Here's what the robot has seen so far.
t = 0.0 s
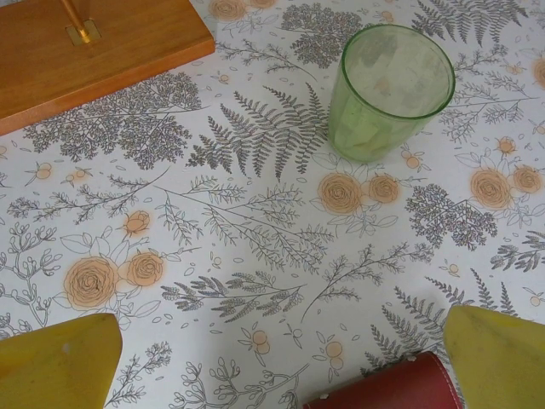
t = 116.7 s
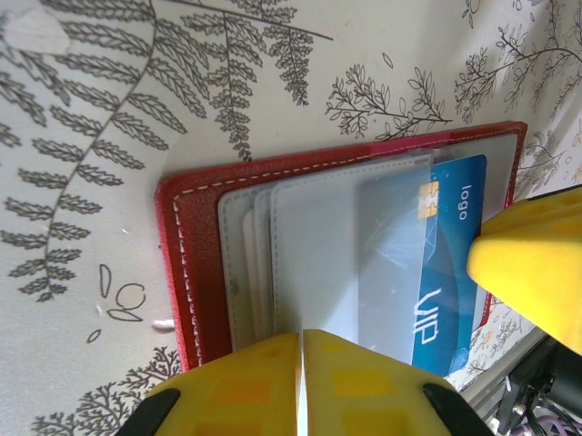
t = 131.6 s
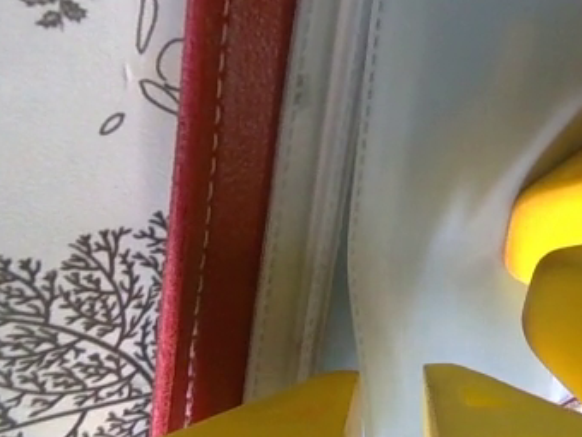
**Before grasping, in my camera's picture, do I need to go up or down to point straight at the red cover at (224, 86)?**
Up

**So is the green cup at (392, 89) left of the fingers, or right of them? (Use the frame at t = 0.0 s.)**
Right

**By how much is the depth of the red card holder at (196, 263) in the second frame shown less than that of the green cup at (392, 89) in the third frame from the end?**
20.3 cm

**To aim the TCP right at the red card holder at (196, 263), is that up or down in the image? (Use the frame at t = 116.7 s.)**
Up

